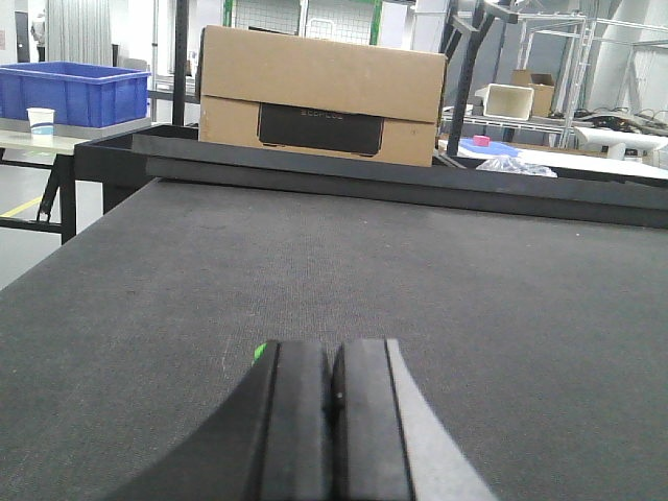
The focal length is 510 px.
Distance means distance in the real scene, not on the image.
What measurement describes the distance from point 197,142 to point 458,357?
0.649 meters

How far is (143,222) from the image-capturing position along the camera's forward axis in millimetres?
723

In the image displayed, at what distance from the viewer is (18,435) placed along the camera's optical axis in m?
0.310

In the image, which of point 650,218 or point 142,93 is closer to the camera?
point 650,218

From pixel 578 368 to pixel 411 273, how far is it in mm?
220

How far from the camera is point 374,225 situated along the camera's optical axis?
816 millimetres

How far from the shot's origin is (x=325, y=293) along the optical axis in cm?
54.8

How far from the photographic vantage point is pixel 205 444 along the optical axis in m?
0.077

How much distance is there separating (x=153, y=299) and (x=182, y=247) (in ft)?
0.486

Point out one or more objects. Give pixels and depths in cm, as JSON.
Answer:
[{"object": "cardboard box", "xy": [319, 94], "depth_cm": 94.2}, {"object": "blue bin", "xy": [72, 92], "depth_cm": 136.9}, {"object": "paper cup", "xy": [42, 120], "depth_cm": 131.5}]

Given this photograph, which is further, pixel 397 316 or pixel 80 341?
pixel 397 316

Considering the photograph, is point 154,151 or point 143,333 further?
point 154,151

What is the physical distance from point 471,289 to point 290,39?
0.585 metres

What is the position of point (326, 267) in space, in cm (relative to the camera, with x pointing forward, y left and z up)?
(62.3, -0.5, -4.9)

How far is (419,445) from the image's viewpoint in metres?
0.080

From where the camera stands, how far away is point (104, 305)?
479 millimetres

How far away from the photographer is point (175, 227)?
0.718 metres

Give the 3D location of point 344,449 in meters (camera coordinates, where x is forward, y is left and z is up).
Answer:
(0.079, -0.004, -0.034)
